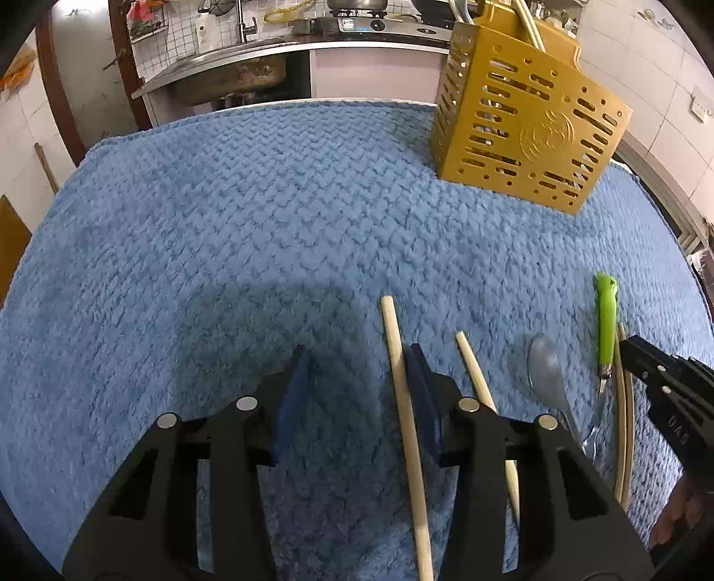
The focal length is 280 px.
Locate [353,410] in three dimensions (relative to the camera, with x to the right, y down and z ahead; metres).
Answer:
(-0.002, 0.055, 0.112)

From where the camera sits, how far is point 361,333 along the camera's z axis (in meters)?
0.132

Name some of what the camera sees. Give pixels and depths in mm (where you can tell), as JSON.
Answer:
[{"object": "blue towel", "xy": [223, 250], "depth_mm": 155}, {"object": "grey spoon", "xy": [547, 371], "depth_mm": 112}, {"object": "yellow slotted utensil holder", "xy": [527, 130], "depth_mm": 151}, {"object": "sink", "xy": [232, 76], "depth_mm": 676}, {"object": "green frog-handled knife", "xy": [606, 322]}, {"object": "wooden chopstick", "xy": [402, 402], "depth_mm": 112}]

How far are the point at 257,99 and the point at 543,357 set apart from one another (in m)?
1.268

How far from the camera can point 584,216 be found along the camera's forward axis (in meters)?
0.204

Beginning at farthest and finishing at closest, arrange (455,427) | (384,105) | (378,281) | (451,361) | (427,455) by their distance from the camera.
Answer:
1. (384,105)
2. (378,281)
3. (451,361)
4. (427,455)
5. (455,427)

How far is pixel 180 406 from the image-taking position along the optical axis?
0.344 ft

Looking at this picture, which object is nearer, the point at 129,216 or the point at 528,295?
the point at 528,295

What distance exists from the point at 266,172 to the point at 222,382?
0.522 ft

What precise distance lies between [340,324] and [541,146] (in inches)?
7.81

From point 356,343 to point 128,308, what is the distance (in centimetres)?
14.4

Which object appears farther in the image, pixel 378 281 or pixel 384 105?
pixel 384 105

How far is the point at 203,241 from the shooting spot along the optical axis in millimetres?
159

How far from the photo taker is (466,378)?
121mm

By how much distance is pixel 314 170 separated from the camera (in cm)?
19.9

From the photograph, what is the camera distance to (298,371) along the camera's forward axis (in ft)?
0.318

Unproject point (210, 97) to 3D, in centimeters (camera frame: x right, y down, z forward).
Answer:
(-52.4, -67.3, 71.7)

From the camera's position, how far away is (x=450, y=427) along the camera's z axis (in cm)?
6.6
